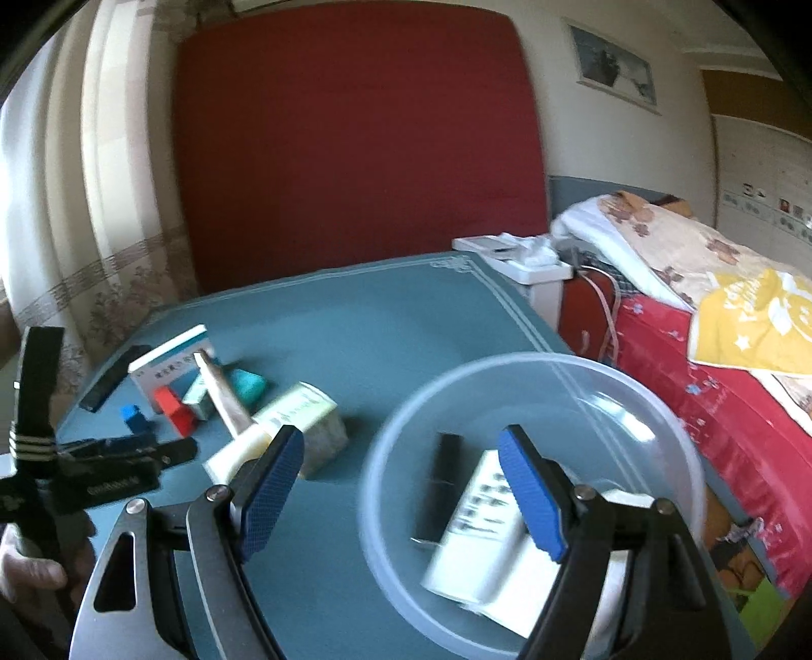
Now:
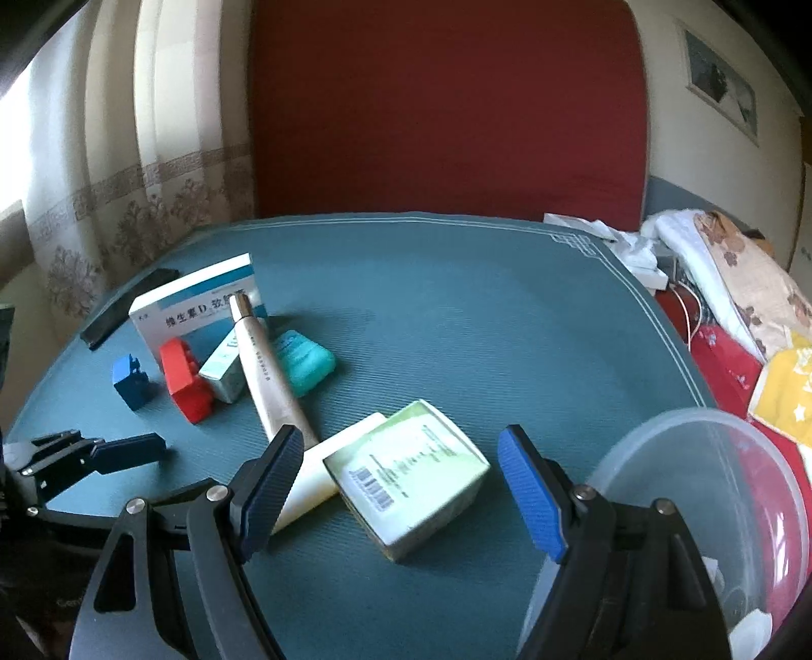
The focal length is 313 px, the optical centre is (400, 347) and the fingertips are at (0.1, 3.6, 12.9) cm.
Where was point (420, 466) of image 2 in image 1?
[300, 411]
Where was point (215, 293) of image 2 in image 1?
[185, 352]
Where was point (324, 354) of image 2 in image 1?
[259, 378]
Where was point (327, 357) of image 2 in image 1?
[261, 380]
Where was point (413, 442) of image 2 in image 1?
[296, 402]
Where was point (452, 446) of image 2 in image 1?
[316, 399]
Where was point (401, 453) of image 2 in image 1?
[290, 407]
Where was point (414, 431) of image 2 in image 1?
[297, 396]
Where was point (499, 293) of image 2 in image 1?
[379, 319]
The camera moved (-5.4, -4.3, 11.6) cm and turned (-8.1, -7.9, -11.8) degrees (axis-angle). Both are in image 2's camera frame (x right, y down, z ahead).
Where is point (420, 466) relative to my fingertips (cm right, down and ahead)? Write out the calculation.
In image 1: (300, 411)
Lens distortion: small
With the camera's turn undone = (300, 411) rotated by (8.1, 7.9, 11.8) degrees = (341, 348)
Parallax in y = 348 − 466 = -118 px
Pixels from centre = 348 − 347 = 1 px
Depth = (focal length × move down − pixels from centre × move ahead) / parallax = (313 × (-4.3) − 1 × 11.6) / (-118) = (-1345.9 − 11.6) / (-118) = -1357.5 / (-118) = 11.5 cm
Right of the camera ≈ 0.8 cm
Down from the camera ≈ 4.6 cm
Offset = (right, down, depth) − fingertips = (0.8, 4.6, 11.5) − (0.1, 3.6, 12.9) = (0.7, 1.0, -1.4) cm
If I closed now, would that point be between the fingertips? yes
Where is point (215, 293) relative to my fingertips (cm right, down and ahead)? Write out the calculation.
In image 1: (185, 352)
Lens distortion: too large to triangulate
Estimated depth ≈ 20.5 cm
Right of the camera ≈ -13.9 cm
Down from the camera ≈ -4.1 cm
Offset = (right, down, depth) − fingertips = (-13.9, -4.1, 20.5) − (0.1, 3.6, 12.9) = (-14.0, -7.7, 7.6) cm
If I closed now, would that point be between the fingertips? no
